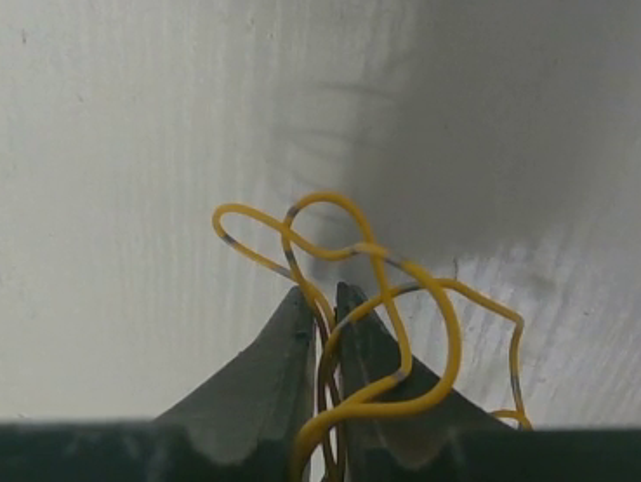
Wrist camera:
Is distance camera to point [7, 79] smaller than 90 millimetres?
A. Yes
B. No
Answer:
B
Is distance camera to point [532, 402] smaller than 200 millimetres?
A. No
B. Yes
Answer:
B
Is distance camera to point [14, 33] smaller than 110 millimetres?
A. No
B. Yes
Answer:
A
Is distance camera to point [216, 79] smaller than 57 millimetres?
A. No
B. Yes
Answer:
A
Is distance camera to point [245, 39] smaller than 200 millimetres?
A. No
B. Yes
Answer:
B
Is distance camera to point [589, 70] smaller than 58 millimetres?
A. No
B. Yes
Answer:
A
